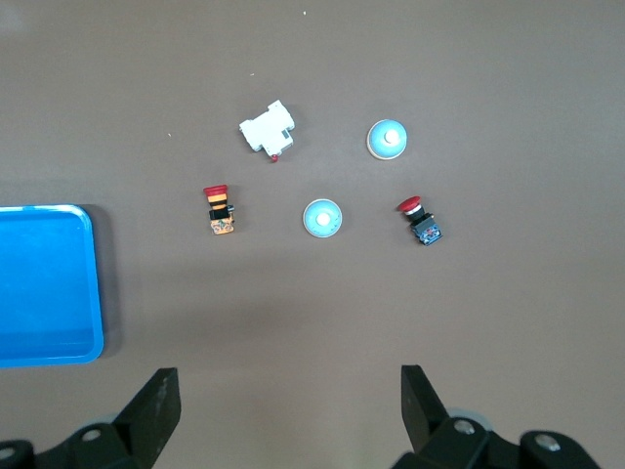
### If you measured from the camera, would point x=377, y=48 or point x=414, y=382 be closer? Tell me briefly.
I'd say point x=414, y=382.

### What is the distance between the camera and point x=366, y=84? I need it in cm. Tell me briefly.
Maybe 61.4 centimetres.

### how far away is point x=530, y=205 from point x=265, y=274
I need it in cm. Tell me briefly.
approx 46.5 centimetres

### Find the depth of point x=530, y=205. I need it in cm. Tell me briefly.
Depth: 63.7 centimetres.

### What is the distance between point x=377, y=48 and point x=366, y=84, measured point to point? I need it in cm. Tell me briefly.
Around 6.0 centimetres, point to point.

### depth of point x=391, y=259
I need it in cm. Tell me briefly.
It's roughly 64.3 centimetres from the lens.

### What distance separates point x=212, y=92 from the camera? I need it in cm. Tell me briefly.
Depth: 61.0 centimetres.

### Quick one: depth of point x=265, y=274? I need it in cm. Tell me briefly.
Close to 64.1 centimetres.

